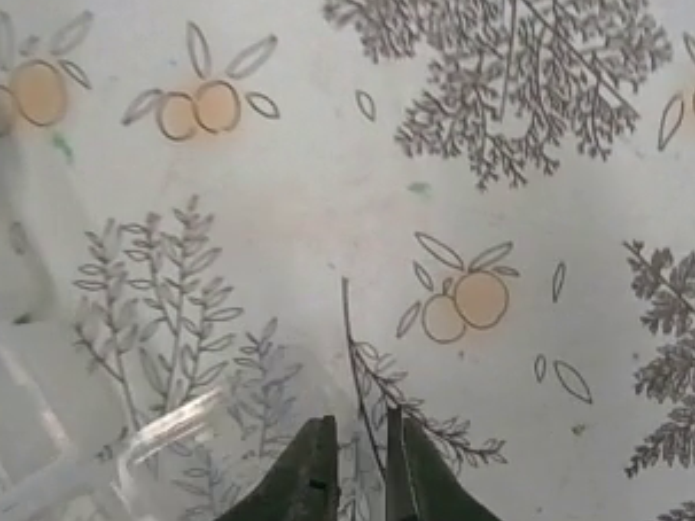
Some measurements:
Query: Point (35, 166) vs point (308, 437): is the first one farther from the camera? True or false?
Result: True
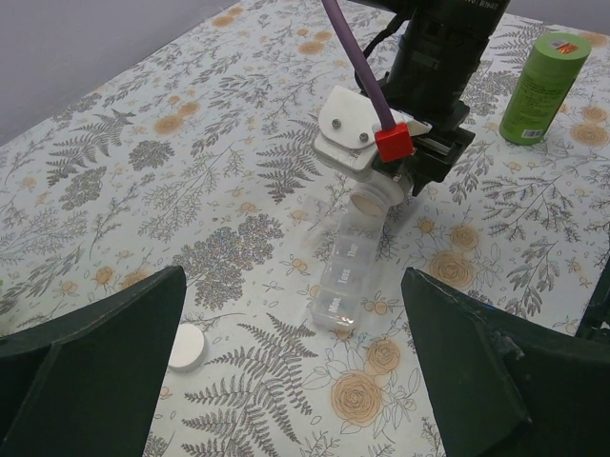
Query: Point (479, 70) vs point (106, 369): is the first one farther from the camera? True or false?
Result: True
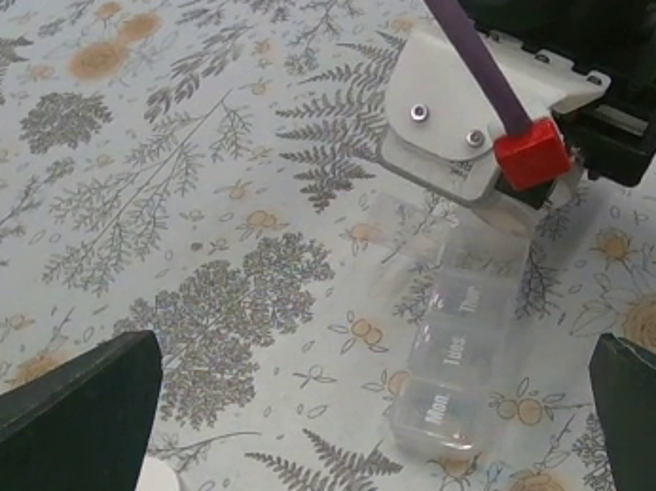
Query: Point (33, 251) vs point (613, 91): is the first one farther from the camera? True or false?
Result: True
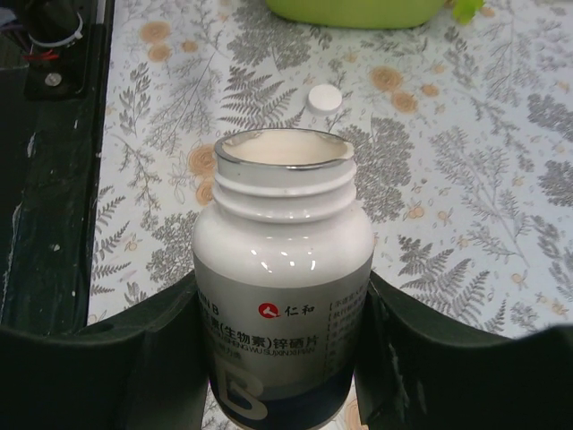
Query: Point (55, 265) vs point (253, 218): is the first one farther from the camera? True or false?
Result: True
